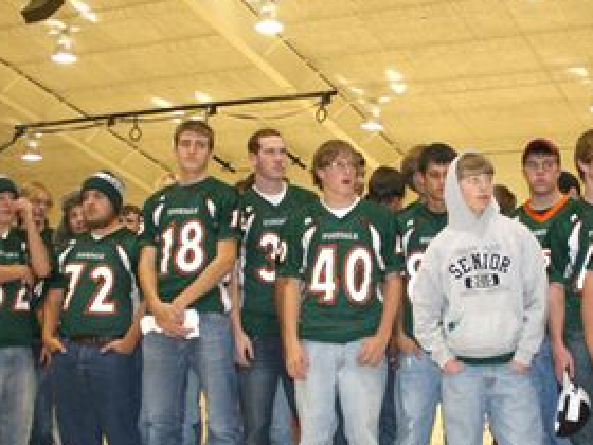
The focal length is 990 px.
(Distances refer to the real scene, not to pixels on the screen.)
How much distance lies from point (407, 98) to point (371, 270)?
1194 cm

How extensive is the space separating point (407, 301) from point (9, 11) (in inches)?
471

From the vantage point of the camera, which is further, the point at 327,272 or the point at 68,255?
the point at 68,255

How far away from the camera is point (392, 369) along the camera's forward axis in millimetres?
4675

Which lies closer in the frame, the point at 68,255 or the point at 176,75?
the point at 68,255

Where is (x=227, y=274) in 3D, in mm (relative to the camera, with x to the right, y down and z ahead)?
(-320, 248, 4721)

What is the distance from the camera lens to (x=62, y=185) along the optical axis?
21119mm

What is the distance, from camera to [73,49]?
1566 cm

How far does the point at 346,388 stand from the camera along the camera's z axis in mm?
4246

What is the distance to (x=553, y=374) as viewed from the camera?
4.28 metres

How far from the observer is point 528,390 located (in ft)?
12.7

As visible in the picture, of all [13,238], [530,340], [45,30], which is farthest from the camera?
[45,30]

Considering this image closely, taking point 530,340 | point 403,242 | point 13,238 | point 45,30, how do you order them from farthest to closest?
point 45,30, point 13,238, point 403,242, point 530,340

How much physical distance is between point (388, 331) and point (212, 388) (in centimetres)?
89

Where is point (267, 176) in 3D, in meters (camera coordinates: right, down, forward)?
(-0.13, -0.21, 4.79)

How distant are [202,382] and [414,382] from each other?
3.39 feet

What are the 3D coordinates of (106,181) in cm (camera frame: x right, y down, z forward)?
(-97, -21, 524)

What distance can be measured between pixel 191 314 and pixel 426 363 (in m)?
1.13

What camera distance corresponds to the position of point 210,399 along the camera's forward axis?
14.9 feet

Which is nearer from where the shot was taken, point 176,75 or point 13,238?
point 13,238

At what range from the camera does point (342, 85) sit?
15.7 meters

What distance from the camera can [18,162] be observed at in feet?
67.5

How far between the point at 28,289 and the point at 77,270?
0.42 metres
